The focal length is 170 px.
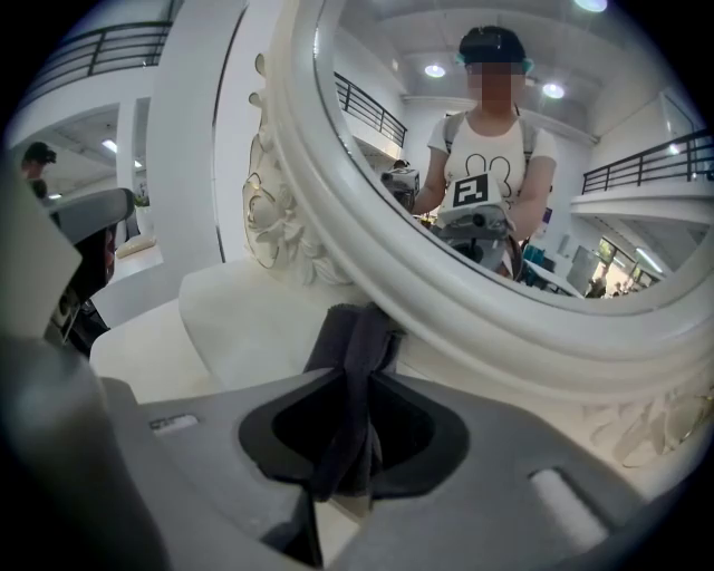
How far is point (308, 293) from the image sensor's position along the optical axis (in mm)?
204

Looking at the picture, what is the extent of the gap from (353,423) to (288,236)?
0.188 metres

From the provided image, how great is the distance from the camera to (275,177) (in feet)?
0.537

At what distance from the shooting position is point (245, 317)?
0.183 metres

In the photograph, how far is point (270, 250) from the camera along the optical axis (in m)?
0.212

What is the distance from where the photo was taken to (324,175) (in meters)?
0.111

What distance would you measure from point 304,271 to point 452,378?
7.29 inches

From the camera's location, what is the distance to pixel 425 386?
78 mm

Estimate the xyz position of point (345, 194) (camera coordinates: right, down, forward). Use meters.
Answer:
(-0.009, -0.063, 0.109)

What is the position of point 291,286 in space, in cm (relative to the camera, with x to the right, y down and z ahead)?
(-9.2, 0.1, 22.2)

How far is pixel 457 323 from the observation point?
0.299ft

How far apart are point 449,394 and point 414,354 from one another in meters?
0.066

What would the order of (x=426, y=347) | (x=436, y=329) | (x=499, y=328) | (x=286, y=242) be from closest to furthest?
(x=499, y=328), (x=436, y=329), (x=426, y=347), (x=286, y=242)

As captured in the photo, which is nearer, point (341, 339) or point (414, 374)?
point (341, 339)

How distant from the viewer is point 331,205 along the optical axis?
11.7cm

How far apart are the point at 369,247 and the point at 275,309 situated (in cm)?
15.9

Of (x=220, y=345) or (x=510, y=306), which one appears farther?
(x=220, y=345)

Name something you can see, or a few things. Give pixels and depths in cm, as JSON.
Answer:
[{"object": "tabletop", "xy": [224, 322], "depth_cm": 16.8}, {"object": "cloth", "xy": [355, 339], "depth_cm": 11.4}]
